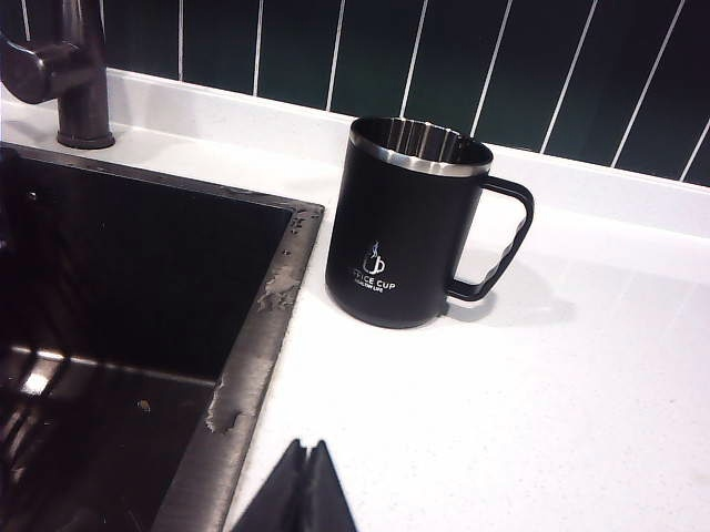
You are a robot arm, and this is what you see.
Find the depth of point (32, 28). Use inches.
approximately 19.8 inches

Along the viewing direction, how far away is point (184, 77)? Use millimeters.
approximately 521 millimeters

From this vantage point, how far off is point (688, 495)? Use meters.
approximately 0.239 meters

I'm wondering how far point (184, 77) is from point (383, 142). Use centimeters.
approximately 30.6 centimeters

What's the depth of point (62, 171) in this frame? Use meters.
approximately 0.418 meters

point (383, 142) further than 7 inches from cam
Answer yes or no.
yes

